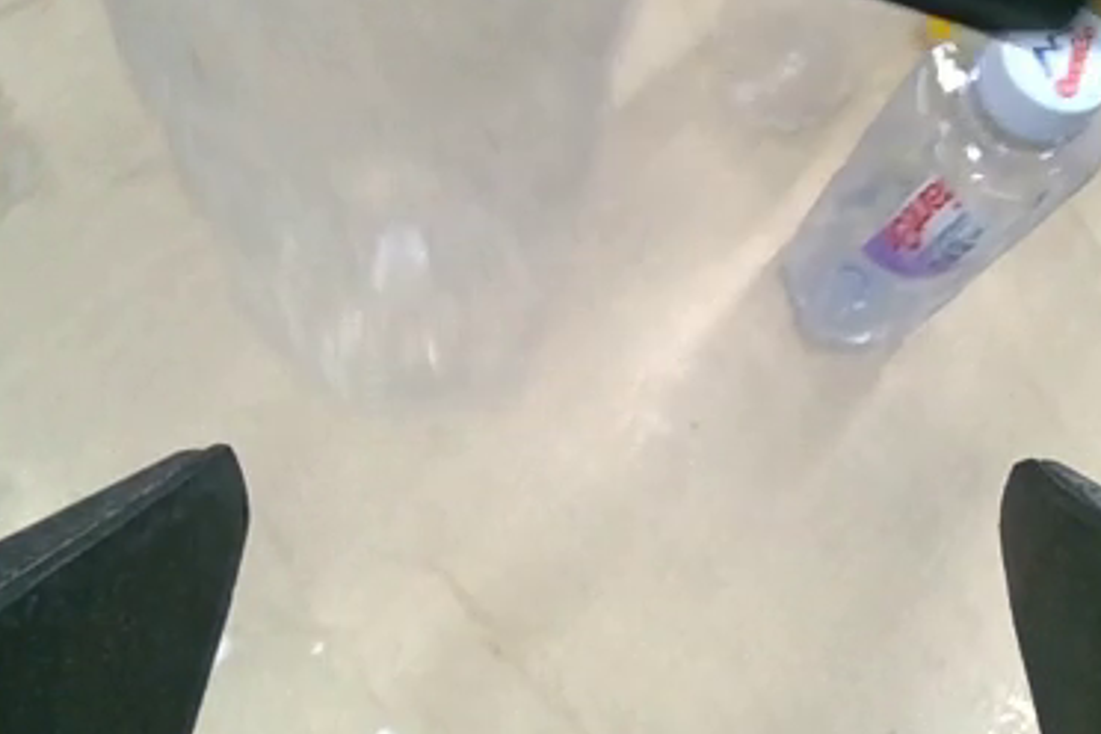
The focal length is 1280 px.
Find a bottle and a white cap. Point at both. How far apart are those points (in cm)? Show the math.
Bottle: pixel (984, 143), depth ≈ 33.3 cm
White cap: pixel (1046, 78), depth ≈ 31.2 cm
Difference in the image plane ≈ 1.7 cm
Depth difference = 33.3 - 31.2 = 2.1 cm
Total distance = sqrt(difference in the image plane^2 + depth difference^2) = sqrt(1.7^2 + 2.1^2) = 2.7 cm
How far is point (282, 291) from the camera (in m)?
0.446
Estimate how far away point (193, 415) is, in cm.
42.8
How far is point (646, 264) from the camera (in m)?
0.471
